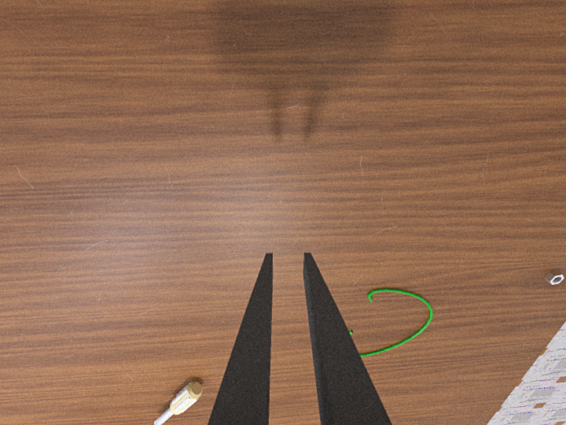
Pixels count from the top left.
The photo places the nut at x=553, y=277 at a depth of 26.2 centimeters.
In the comparison between the screwdriver at x=181, y=401 and the surface at x=61, y=226, the closer to the camera is the surface at x=61, y=226.
The depth of the surface at x=558, y=54 is 16.9 centimeters.
The distance from the camera to the surface at x=360, y=121 comes out to 18.1 centimeters.
The z-distance from the camera to the surface at x=379, y=170 is 20.0 centimeters.
The z-distance from the camera to the surface at x=224, y=125 is 17.6 centimeters.
The nearer to the camera, of the surface at x=219, y=65 and the surface at x=439, y=205, is the surface at x=219, y=65.
